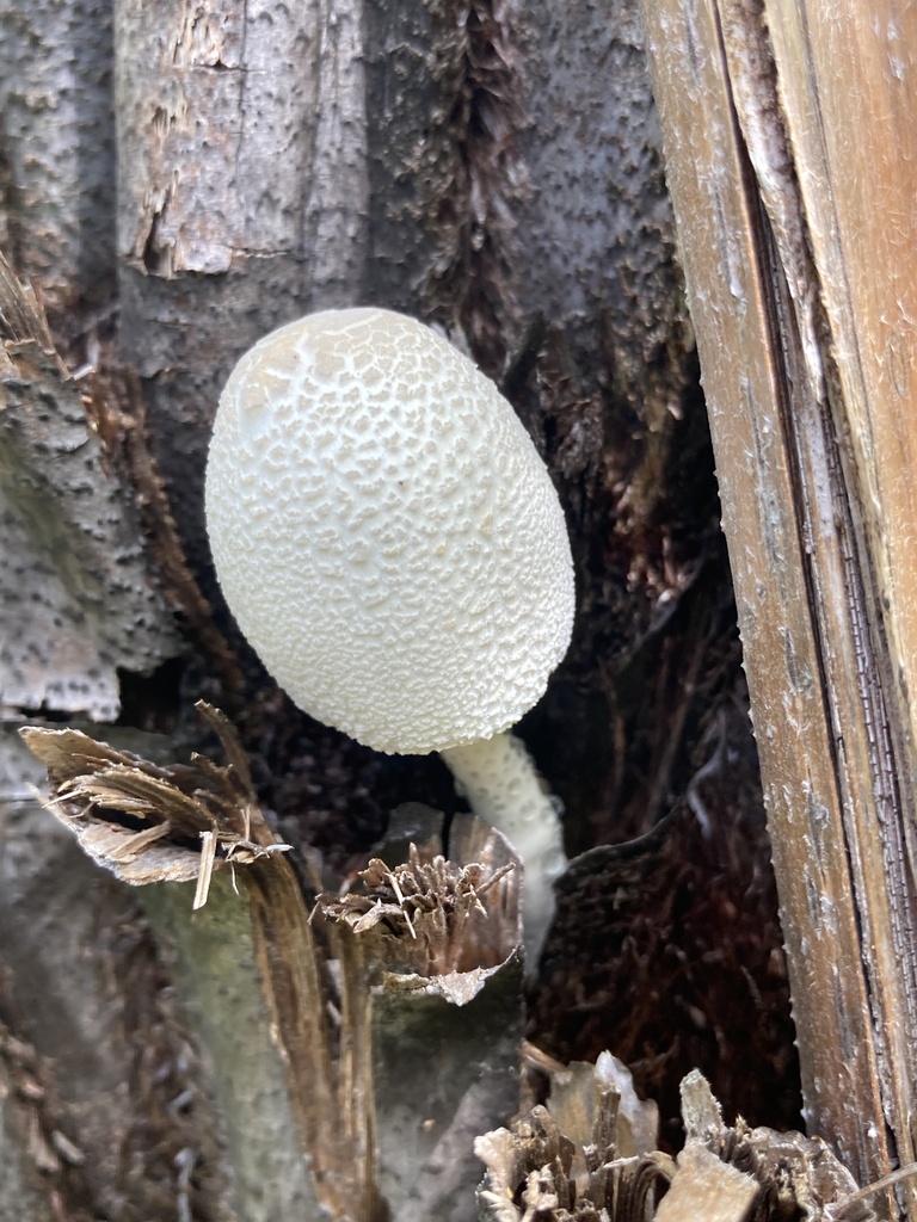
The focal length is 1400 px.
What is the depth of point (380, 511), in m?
0.118
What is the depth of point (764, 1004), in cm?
13.4
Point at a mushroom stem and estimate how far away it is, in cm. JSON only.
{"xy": [516, 819], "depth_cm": 14.7}
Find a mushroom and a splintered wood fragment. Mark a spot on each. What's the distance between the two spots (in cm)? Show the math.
Mushroom: pixel (397, 557), depth ~ 12.0 cm
Splintered wood fragment: pixel (155, 803), depth ~ 11.8 cm
Offset in the image plane ~ 2.9 cm
Depth offset = 12.0 - 11.8 = 0.2 cm
Straight-line distance = sqrt(offset in the image plane**2 + depth offset**2) = sqrt(2.9**2 + 0.2**2) = 2.9 cm
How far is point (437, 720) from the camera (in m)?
0.127
